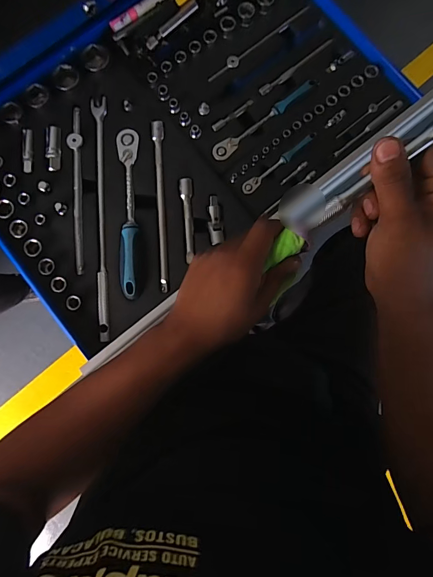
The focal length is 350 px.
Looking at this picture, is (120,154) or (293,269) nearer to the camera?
(293,269)

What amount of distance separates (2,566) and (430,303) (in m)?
0.389

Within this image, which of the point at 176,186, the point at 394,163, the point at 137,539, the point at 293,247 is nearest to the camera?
the point at 137,539

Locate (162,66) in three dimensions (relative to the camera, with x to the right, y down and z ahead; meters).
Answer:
(-0.078, -0.320, 0.499)

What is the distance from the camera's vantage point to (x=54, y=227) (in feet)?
1.577

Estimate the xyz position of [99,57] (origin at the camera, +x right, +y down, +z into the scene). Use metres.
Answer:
(-0.172, -0.340, 0.508)

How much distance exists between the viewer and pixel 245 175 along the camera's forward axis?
49.3cm

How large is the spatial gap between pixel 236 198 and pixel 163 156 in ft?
0.400

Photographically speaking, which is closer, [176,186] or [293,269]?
[293,269]

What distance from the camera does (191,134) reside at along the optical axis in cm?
49.9

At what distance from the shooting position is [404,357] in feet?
1.007

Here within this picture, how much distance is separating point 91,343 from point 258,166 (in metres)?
0.337

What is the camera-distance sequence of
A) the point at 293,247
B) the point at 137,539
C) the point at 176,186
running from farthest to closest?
1. the point at 176,186
2. the point at 293,247
3. the point at 137,539

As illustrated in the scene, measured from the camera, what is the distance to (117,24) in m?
0.502

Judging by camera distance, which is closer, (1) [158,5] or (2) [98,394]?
(2) [98,394]

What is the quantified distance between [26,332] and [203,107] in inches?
47.22

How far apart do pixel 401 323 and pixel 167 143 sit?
39.0 cm

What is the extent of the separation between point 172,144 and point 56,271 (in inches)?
9.52

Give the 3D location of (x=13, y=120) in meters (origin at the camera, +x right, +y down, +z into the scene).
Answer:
(-0.291, -0.241, 0.496)

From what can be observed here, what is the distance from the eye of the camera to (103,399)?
0.309 m

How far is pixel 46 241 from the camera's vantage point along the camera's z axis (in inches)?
18.67

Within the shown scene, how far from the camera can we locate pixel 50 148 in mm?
497

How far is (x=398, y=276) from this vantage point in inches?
10.36
